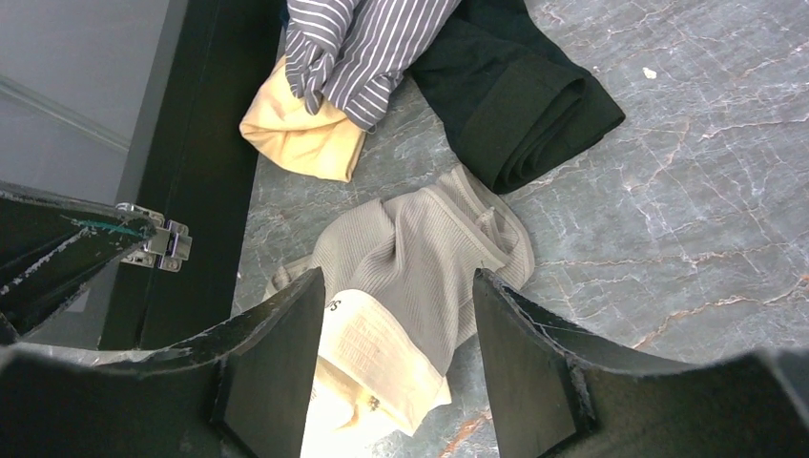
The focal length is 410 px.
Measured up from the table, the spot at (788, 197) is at 0 mm.
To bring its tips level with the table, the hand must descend 133 mm.
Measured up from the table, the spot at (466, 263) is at 35 mm.
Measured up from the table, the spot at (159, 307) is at 68 mm.
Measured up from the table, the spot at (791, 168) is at 0 mm.
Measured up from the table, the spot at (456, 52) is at 40 mm.
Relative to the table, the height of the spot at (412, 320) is 63 mm.
